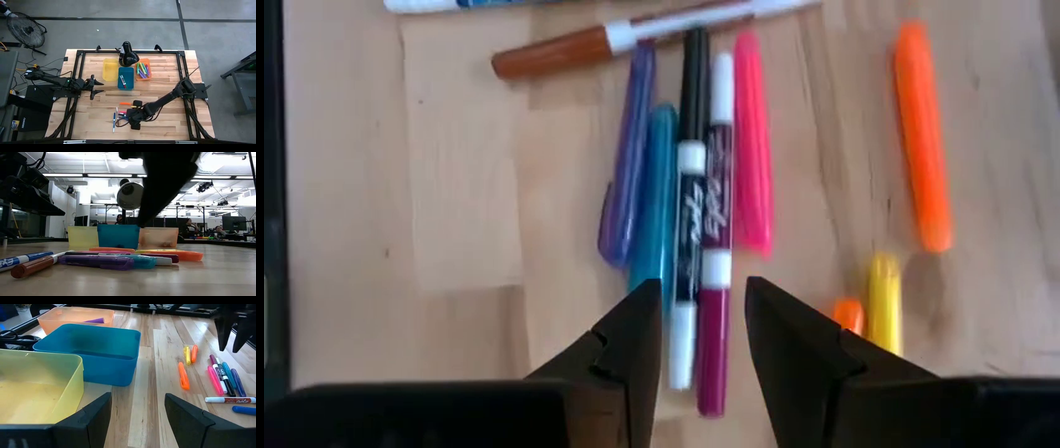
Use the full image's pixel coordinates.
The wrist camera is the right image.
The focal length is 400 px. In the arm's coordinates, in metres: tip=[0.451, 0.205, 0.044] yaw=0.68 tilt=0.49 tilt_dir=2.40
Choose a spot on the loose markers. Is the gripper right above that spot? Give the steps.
Loose markers: pixel (692, 187)
Going straight down, the gripper lands at: (705, 286)
Offset right in the image ≈ -0.005 m
Offset up in the image ≈ 0.037 m
Image right, in the arm's axes = (cos(yaw), sin(yaw)) = (cos(0.68), sin(0.68)) = (0.778, 0.629)
Image up, in the arm's axes = (-sin(yaw), cos(yaw)) = (-0.629, 0.778)
Move = offset right × image right + offset up × image up = -0.005 × (0.778, 0.629) + 0.037 × (-0.629, 0.778) = (-0.027, 0.026) m
Goal = tip + move = (0.451, 0.205) + (-0.027, 0.026) = (0.424, 0.231) m
Distance to move = √((-0.027)² + 0.026²) = 0.037 m
Lined up (within 0.02 m)? 0.037 ≥ 0.02, so no
